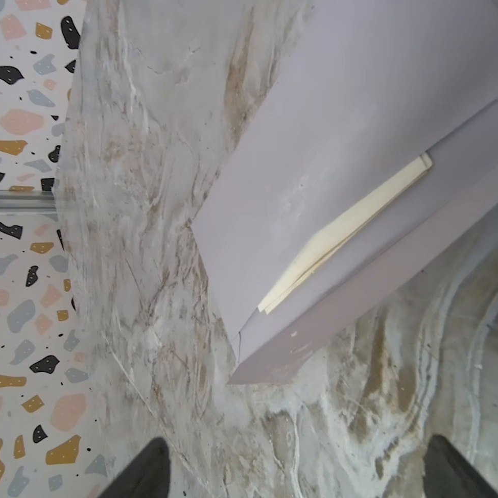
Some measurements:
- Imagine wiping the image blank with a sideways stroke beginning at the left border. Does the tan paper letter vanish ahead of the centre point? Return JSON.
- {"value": "no"}
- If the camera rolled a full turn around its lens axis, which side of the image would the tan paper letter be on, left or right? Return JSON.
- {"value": "right"}
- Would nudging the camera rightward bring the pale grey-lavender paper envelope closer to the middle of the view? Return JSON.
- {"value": "yes"}
